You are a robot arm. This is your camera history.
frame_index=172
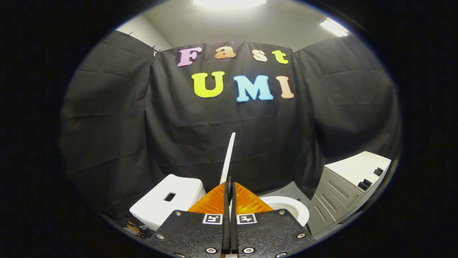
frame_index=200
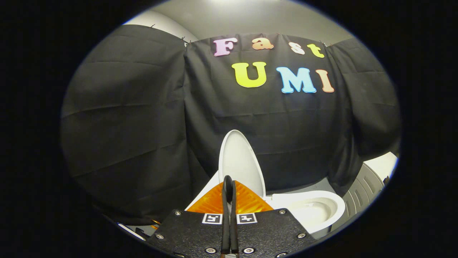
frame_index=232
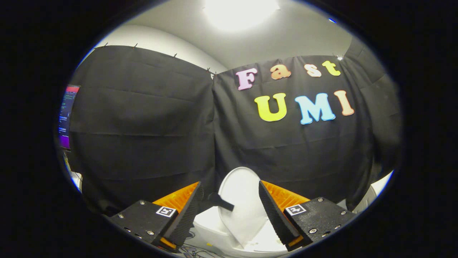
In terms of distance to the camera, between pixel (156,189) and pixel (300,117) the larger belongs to pixel (300,117).
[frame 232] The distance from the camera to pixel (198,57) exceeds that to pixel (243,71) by 42.6 centimetres.
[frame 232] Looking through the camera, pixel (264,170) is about 105.8 centimetres away.
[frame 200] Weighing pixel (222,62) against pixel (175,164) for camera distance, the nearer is pixel (175,164).
